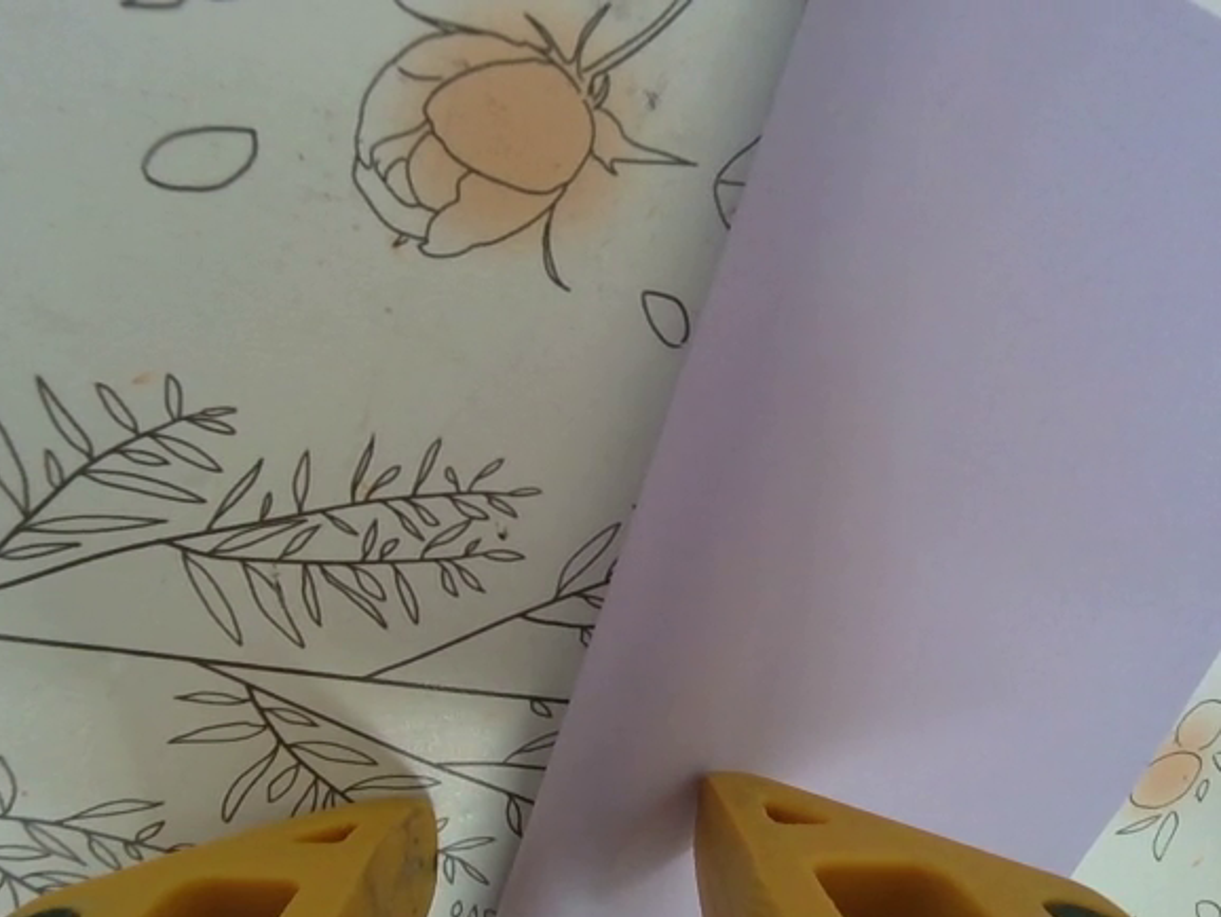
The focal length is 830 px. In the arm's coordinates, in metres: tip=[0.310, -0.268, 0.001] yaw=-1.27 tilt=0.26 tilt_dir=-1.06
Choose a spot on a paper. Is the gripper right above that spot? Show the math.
Paper: pixel (917, 590)
Where the gripper would land: (550, 809)
Offset right in the picture ≈ 0.044 m
Offset up in the picture ≈ 0.021 m
Picture right, in the arm's axes = (cos(yaw), sin(yaw)) = (cos(-1.27), sin(-1.27)) = (0.296, -0.955)
Picture up, in the arm's axes = (-sin(yaw), cos(yaw)) = (0.955, 0.296)
Move = offset right × picture right + offset up × picture up = 0.044 × (0.296, -0.955) + 0.021 × (0.955, 0.296) = (0.033, -0.036) m
Goal = tip + move = (0.310, -0.268) + (0.033, -0.036) = (0.343, -0.304) m
Distance to move = √(0.033² + (-0.036)²) = 0.049 m
Lined up (within 0.02 m)? 0.049 ≥ 0.02, so no
